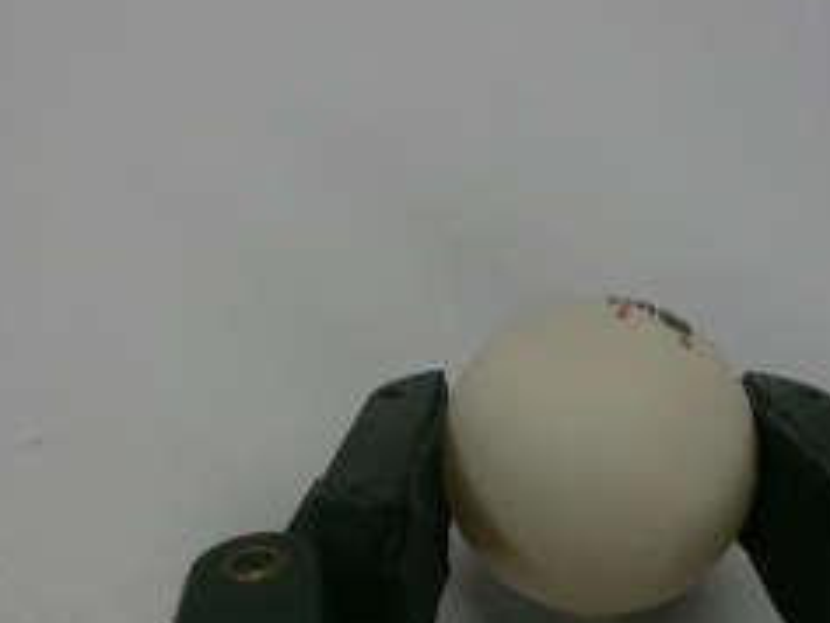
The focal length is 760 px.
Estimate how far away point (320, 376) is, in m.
0.128
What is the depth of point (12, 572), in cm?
11.2
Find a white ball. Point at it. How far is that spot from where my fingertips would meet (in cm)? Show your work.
Where the fingertips would meet: pixel (591, 432), depth ≈ 11.2 cm
White ball: pixel (597, 453), depth ≈ 7.3 cm
Ahead = object depth − fingertip depth = 7.3 − 11.2 = -3.9 cm
Right of the fingertips ≈ -0.2 cm
Down from the fingertips ≈ 0.0 cm
Straight-line distance = √(ahead² + right² + down²) = √((-3.9)² + (-0.2)² + 0.0²) = 3.9 cm
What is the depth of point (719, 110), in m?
0.160
